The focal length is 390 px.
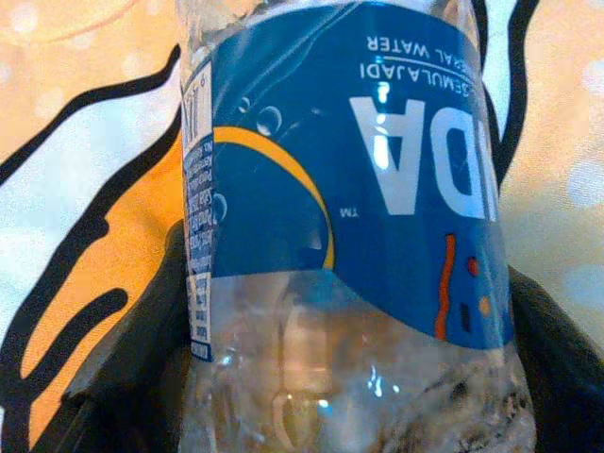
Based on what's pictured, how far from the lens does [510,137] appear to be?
10.2 centimetres

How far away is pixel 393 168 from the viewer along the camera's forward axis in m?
0.060

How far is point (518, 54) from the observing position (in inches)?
4.19

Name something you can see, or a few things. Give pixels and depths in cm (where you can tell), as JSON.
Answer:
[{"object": "blue label", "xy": [360, 179], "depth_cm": 6.0}, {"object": "clear bottle", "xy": [349, 377]}]

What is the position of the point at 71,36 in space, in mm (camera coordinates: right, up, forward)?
(-80, 67, 133)

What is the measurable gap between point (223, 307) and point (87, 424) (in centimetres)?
2.5

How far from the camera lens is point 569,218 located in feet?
0.304

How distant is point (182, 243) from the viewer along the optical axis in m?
0.089

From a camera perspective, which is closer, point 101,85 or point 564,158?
point 564,158

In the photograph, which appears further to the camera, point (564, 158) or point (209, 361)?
point (564, 158)

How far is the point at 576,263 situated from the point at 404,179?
0.058 meters

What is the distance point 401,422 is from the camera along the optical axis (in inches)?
2.33

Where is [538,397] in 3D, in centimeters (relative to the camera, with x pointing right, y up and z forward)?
(4.1, -3.0, 6.8)

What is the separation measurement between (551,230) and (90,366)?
0.335ft

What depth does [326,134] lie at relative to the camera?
0.060 m

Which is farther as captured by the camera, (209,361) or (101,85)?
(101,85)

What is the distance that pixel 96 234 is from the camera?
0.104 m

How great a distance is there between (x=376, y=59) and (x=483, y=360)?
0.170 ft
